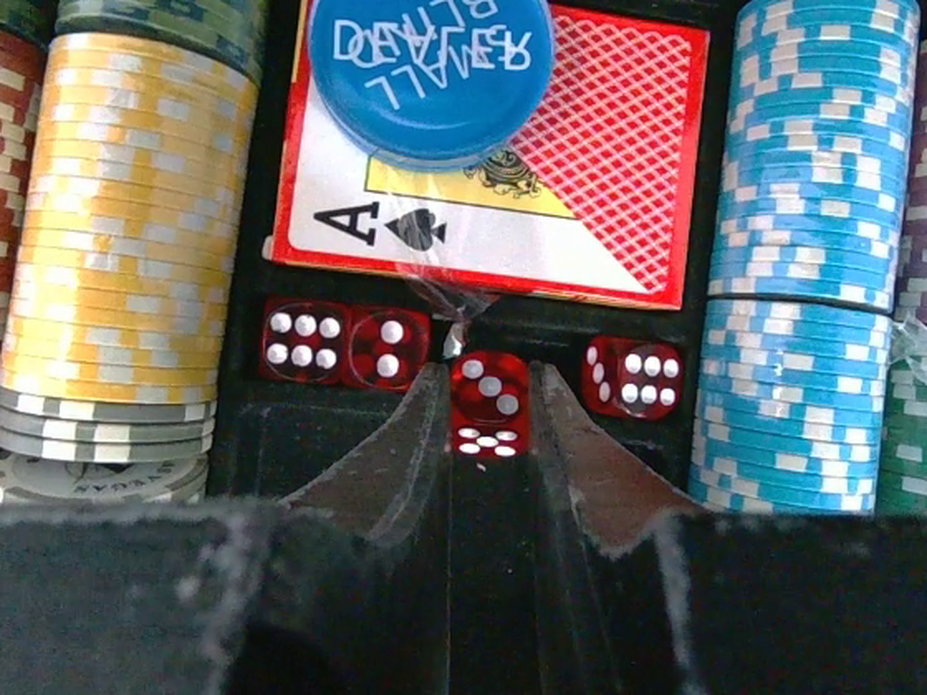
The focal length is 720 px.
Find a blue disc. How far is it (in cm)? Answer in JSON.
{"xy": [431, 42], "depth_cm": 14.6}
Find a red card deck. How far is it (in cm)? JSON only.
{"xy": [583, 149], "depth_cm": 15.9}
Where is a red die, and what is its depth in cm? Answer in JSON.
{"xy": [492, 406], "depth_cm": 14.8}
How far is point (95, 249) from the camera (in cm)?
12.8
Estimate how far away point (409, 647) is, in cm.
5.9
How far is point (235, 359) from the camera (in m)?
0.151
